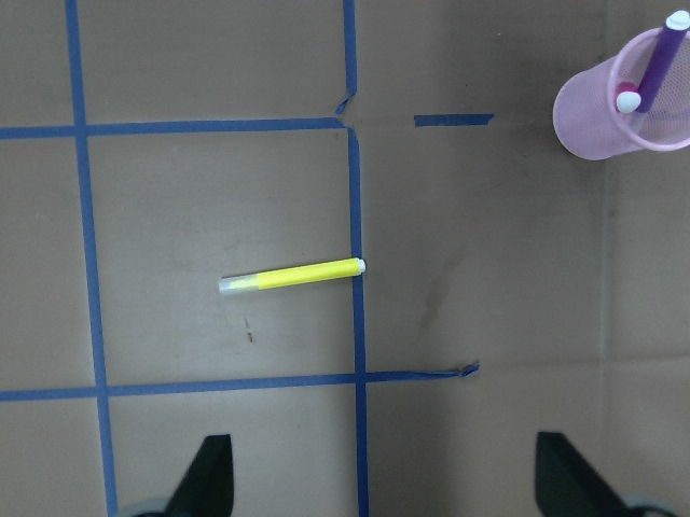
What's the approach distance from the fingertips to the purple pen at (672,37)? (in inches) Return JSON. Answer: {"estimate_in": 8.2}
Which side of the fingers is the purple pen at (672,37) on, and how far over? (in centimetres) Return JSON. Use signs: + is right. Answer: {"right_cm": 21.7}
